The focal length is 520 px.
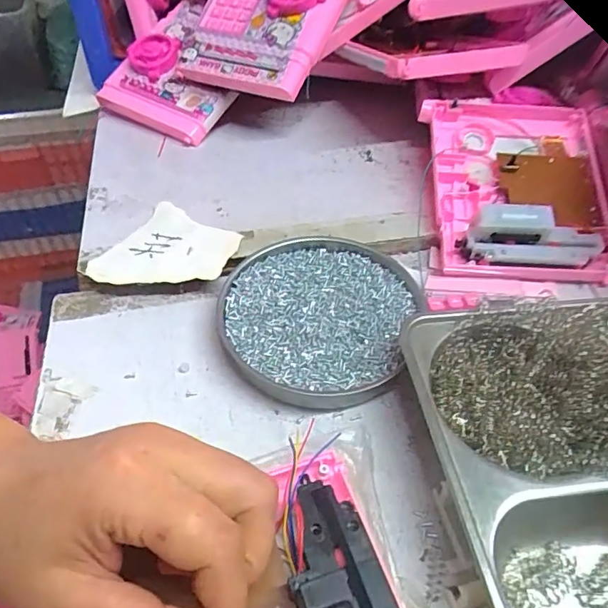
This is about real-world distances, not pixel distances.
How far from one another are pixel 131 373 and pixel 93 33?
0.395 metres

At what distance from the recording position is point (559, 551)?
26.0 cm

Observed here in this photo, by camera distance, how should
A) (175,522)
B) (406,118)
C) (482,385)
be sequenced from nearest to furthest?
(175,522) → (482,385) → (406,118)

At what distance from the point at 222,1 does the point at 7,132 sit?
0.772 metres

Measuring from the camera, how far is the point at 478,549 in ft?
0.749

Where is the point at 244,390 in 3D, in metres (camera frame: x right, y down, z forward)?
(-0.038, 0.055, 0.329)

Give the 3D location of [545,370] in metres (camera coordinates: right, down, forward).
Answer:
(0.132, 0.036, 0.285)

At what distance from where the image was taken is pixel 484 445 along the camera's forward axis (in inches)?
10.48

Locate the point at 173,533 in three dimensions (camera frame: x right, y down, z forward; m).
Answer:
(-0.043, 0.075, 0.169)

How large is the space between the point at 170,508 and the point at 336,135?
430 mm

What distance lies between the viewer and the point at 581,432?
266mm

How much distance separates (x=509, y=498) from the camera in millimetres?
249

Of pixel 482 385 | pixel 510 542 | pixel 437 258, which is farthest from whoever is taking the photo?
pixel 437 258

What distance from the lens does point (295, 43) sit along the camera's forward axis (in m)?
0.469

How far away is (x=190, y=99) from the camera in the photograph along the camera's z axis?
0.499 metres

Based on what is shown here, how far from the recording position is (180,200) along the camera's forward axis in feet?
1.442

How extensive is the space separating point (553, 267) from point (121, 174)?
14.59 inches

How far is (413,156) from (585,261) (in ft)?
0.614

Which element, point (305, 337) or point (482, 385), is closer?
point (482, 385)

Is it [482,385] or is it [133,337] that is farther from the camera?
[133,337]

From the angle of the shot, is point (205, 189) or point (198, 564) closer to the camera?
point (198, 564)

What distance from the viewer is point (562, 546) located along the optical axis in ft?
0.858

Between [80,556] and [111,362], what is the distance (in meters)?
0.180
